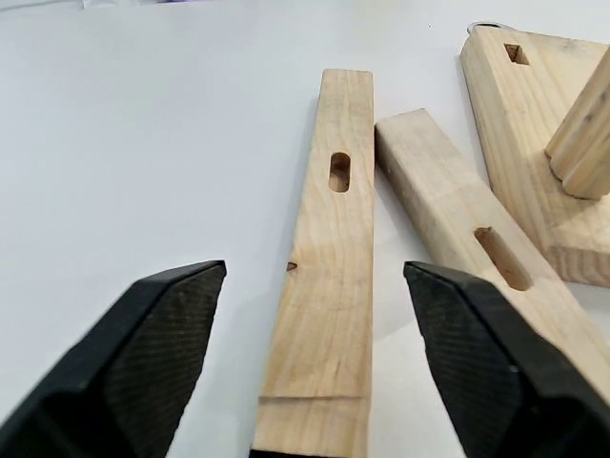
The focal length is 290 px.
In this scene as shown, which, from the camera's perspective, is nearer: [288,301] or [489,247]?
[288,301]

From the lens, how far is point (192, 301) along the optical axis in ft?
0.253

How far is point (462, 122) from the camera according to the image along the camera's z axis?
0.215 metres

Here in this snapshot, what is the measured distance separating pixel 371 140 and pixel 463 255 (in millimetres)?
83

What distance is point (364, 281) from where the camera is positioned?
11.3 centimetres

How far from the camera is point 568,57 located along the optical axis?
22.2 cm

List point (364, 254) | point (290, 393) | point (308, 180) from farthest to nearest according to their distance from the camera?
1. point (308, 180)
2. point (364, 254)
3. point (290, 393)

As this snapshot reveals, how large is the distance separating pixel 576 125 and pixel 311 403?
6.62 inches

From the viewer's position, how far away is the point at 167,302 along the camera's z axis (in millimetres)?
66

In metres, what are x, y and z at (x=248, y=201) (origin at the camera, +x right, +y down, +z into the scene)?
(-0.037, -0.028, 0.171)

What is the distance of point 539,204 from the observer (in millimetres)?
137

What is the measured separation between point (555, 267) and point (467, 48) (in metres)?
0.224

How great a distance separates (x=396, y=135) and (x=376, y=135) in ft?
0.044

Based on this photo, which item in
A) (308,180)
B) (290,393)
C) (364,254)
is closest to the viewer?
(290,393)

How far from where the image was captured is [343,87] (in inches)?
7.83

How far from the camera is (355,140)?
0.166 metres

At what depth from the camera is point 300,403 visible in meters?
0.089

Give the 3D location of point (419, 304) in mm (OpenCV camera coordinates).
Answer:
(33, 17, 88)

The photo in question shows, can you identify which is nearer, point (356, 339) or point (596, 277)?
point (356, 339)

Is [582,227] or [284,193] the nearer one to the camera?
[582,227]

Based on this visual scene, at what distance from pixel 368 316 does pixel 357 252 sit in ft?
0.093

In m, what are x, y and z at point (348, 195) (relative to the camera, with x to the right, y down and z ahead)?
(0.018, -0.027, 0.142)
